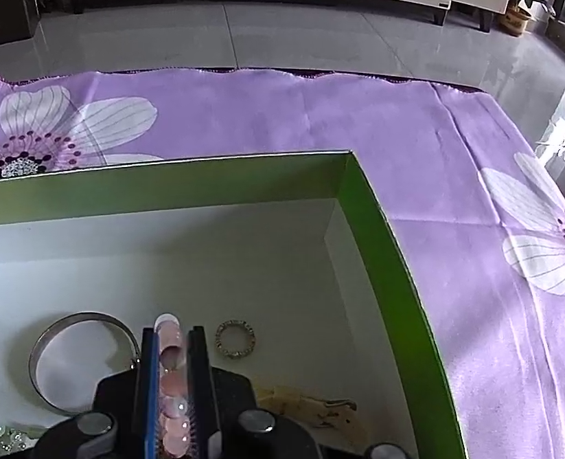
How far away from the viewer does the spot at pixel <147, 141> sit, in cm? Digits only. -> 32.0
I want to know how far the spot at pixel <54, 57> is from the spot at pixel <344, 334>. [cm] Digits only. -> 143.3
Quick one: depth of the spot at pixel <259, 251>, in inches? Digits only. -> 10.3
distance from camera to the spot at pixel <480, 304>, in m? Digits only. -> 0.264
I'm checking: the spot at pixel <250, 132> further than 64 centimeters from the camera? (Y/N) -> N
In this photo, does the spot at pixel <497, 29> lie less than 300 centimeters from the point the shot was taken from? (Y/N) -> Y
